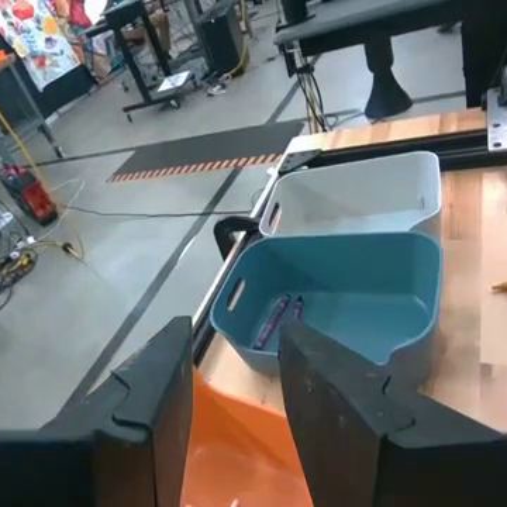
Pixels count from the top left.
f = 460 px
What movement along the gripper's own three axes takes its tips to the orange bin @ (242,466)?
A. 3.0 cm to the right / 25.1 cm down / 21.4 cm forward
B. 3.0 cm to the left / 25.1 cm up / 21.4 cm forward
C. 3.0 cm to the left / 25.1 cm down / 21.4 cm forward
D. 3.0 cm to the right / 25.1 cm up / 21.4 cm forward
A
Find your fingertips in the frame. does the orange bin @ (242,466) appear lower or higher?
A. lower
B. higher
A
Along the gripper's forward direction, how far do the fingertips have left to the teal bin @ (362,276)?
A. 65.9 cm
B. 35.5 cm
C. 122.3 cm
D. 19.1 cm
B
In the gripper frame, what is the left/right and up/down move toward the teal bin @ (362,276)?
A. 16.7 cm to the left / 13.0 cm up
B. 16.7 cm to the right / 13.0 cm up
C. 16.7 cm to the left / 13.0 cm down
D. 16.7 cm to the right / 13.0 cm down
D
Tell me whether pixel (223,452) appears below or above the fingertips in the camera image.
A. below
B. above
A
